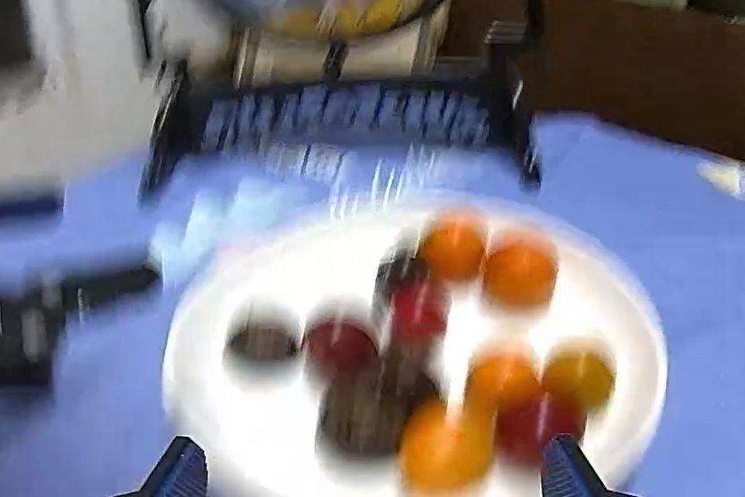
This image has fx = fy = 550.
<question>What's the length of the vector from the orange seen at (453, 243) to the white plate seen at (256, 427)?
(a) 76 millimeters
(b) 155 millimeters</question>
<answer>b</answer>
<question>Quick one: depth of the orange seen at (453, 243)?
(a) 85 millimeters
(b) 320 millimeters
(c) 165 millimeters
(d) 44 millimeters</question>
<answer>b</answer>
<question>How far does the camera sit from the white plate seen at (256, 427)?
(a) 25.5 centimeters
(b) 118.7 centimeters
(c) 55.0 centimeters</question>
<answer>a</answer>
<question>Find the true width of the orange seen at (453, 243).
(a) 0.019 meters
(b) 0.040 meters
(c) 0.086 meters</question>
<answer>b</answer>
